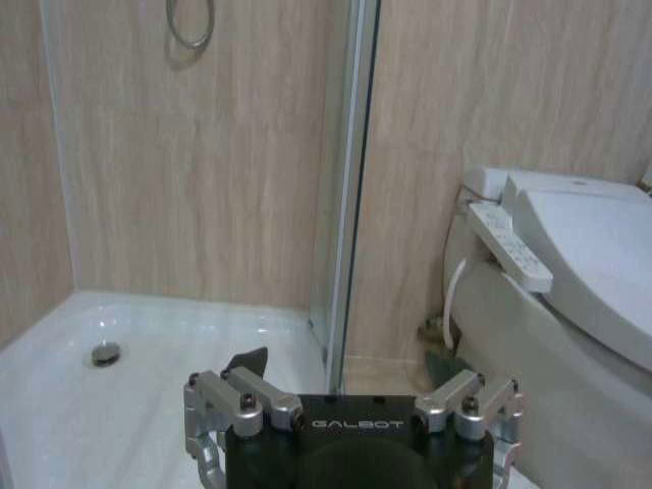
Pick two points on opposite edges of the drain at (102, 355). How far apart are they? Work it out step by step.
True size ~ 7.7 cm
Edges: (91, 355), (120, 355)
Size in the image = 120 - 91 = 29 px
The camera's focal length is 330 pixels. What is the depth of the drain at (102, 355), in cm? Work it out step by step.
Depth = focal length * true size / size in the image = 330 * 7.7 / 29 = 87.6 cm
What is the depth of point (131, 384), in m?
0.884
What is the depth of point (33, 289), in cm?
93.0
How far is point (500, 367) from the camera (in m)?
0.853
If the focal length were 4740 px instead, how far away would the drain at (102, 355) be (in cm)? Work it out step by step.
Depth = focal length * true size / size in the image = 4740 * 7.7 / 29 = 1258.6 cm
